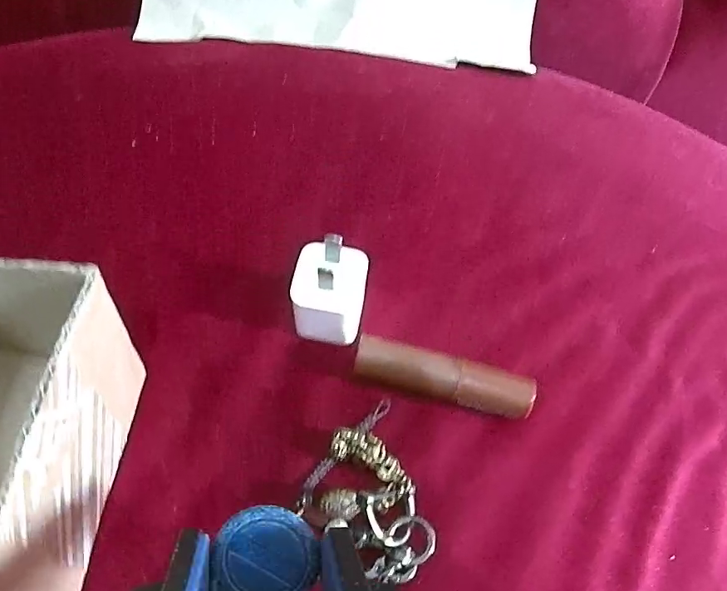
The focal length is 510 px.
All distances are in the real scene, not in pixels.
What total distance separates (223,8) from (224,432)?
32.8 centimetres

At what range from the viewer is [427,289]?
22.7 centimetres

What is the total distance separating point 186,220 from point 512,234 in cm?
16.0

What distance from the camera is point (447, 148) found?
0.937ft

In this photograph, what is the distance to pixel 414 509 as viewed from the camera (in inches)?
6.80

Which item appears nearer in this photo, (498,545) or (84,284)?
(84,284)

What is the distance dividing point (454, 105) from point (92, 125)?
0.740ft

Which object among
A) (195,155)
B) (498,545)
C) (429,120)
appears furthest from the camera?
(429,120)

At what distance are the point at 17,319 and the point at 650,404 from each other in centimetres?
27.5

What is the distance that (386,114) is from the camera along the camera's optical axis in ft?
0.978

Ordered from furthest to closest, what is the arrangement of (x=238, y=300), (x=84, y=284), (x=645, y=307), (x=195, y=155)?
(x=195, y=155) > (x=645, y=307) > (x=238, y=300) > (x=84, y=284)

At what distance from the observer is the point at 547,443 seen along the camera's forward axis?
195 millimetres

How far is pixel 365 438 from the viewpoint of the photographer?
0.593 feet

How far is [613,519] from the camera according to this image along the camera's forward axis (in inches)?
7.10

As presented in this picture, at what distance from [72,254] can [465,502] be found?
0.682 ft

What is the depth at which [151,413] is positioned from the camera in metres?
0.180

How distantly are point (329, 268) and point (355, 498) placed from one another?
0.084 m

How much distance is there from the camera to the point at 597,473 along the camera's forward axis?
0.190 meters

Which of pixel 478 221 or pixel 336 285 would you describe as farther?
pixel 478 221

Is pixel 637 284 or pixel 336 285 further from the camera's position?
pixel 637 284

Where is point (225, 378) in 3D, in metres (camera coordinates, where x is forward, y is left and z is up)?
(0.193, 0.054, -0.032)

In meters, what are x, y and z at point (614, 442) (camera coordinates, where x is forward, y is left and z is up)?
(0.199, -0.113, -0.057)

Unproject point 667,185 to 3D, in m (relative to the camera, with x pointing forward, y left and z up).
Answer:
(0.309, -0.215, 0.088)
